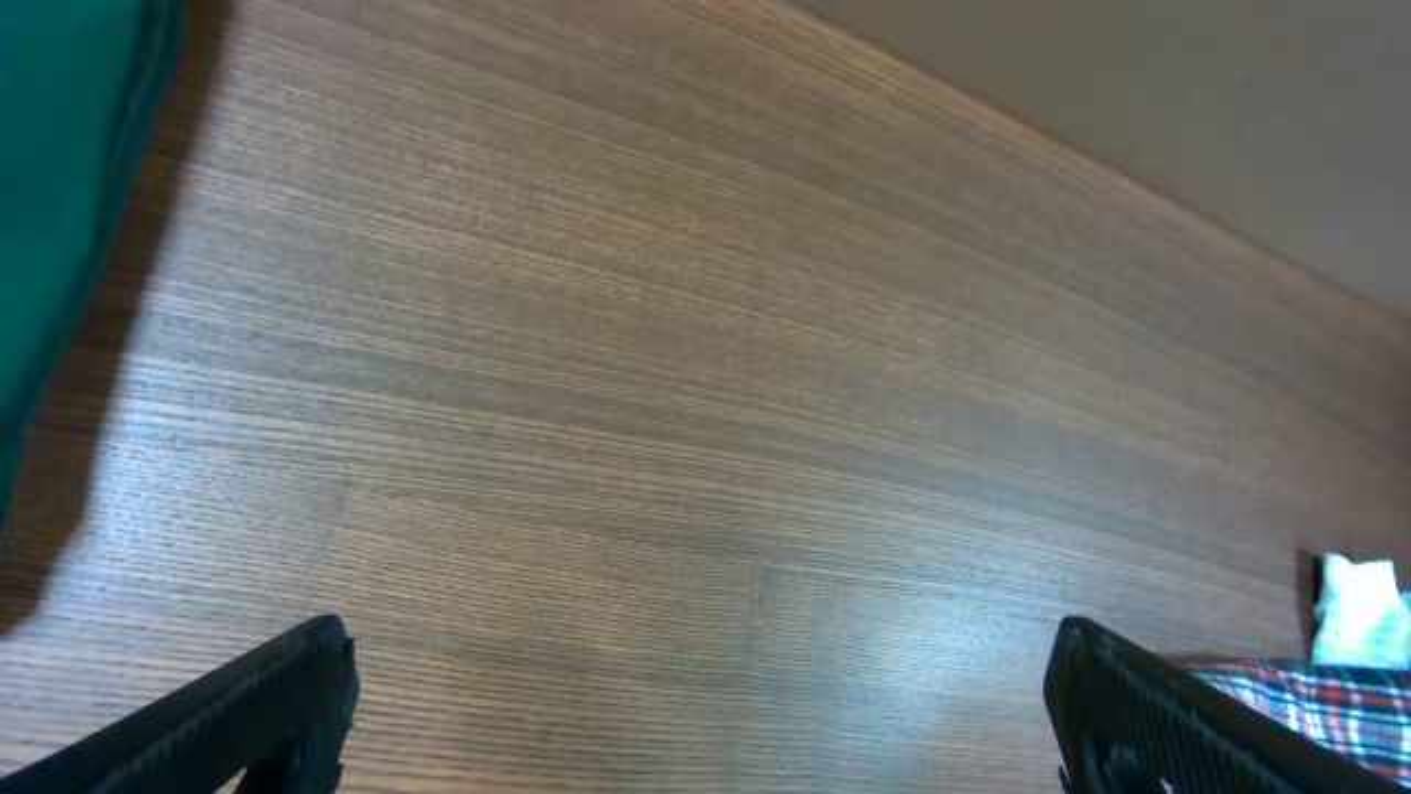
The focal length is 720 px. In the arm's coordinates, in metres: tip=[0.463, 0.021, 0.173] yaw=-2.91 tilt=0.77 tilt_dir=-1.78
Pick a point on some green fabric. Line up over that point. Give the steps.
Green fabric: pixel (84, 47)
Going straight down, the gripper lands at: (509, 592)
Offset right in the picture ≈ -0.138 m
Offset up in the picture ≈ 0.157 m
Picture right, in the arm's axes = (cos(yaw), sin(yaw)) = (cos(-2.91), sin(-2.91)) = (-0.973, -0.230)
Picture up, in the arm's axes = (-sin(yaw), cos(yaw)) = (0.230, -0.973)
Move = offset right × picture right + offset up × picture up = -0.138 × (-0.973, -0.230) + 0.157 × (0.230, -0.973) = (0.170, -0.121) m
New position = tip + move = (0.463, 0.021) + (0.170, -0.121) = (0.633, -0.100) m
Distance to move = √(0.170² + (-0.121)²) = 0.209 m
Lined up before moving (within 0.02 m)? 0.209 ≥ 0.02, so no
